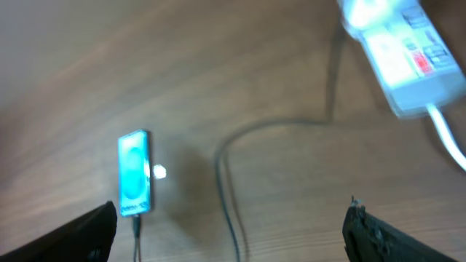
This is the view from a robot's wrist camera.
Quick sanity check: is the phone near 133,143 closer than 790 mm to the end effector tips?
Yes.
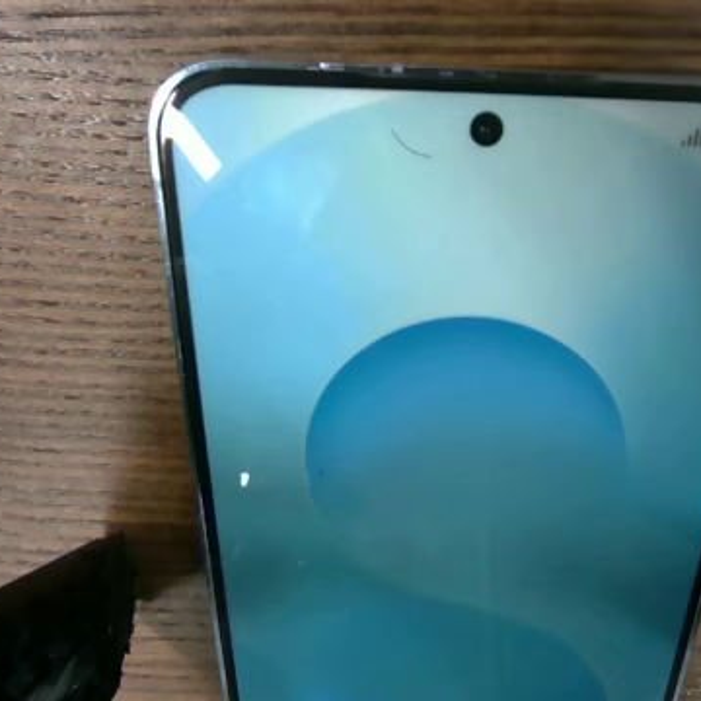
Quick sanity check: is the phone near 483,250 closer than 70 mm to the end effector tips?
Yes.
